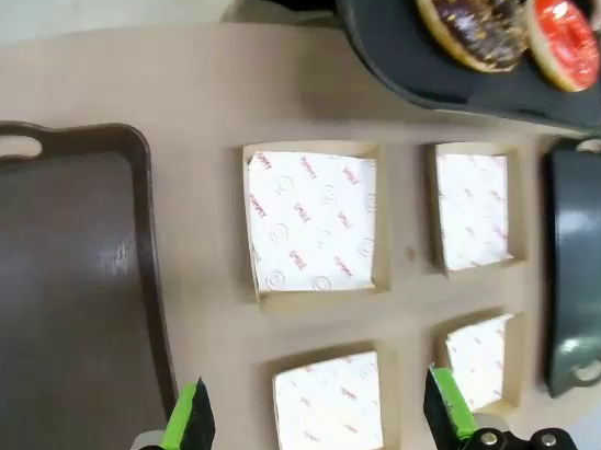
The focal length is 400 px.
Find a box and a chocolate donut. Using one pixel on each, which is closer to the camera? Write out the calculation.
Box: at (315, 274), depth ≈ 38.2 cm
Chocolate donut: at (476, 22), depth ≈ 26.2 cm
Depths: 26.2 < 38.2
Closer: chocolate donut
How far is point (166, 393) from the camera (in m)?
0.331
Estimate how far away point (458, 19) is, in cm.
25.6
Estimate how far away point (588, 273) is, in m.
0.554
